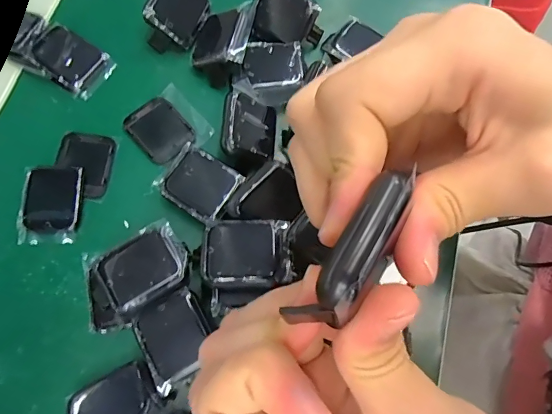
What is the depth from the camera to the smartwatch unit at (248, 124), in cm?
24.2
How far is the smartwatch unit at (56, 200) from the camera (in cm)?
23.2
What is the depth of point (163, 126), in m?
0.251
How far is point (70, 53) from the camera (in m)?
0.252
